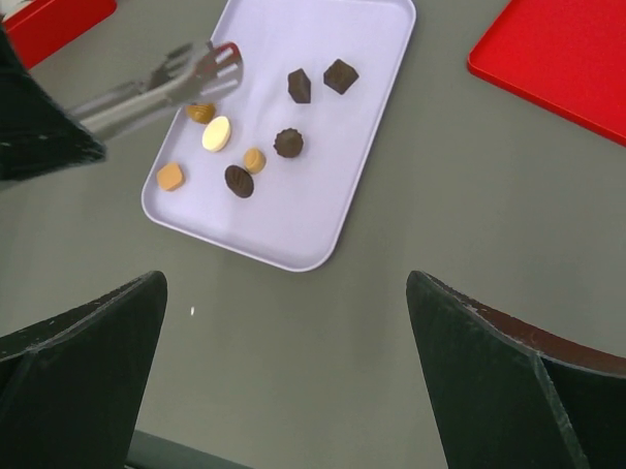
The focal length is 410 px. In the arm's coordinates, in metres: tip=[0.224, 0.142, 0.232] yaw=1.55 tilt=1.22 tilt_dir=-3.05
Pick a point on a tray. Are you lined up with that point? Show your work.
Tray: at (287, 27)
Spot straight below the gripper: (359, 327)
Error right in the image ≈ -0.063 m
Error up in the image ≈ 0.327 m
Image right, in the arm's axes = (cos(yaw), sin(yaw)) = (cos(1.55), sin(1.55)) = (0.021, 1.000)
Image up, in the arm's axes = (-sin(yaw), cos(yaw)) = (-1.000, 0.021)
Move = error right · image right + error up · image up = -0.063 · (0.021, 1.000) + 0.327 · (-1.000, 0.021) = (-0.328, -0.056) m
Target = tip + move = (0.224, 0.142) + (-0.328, -0.056) = (-0.104, 0.086) m
Distance to move = √((-0.328)² + (-0.056)²) = 0.333 m
Lined up (within 0.02 m)? 0.333 ≥ 0.02, so no
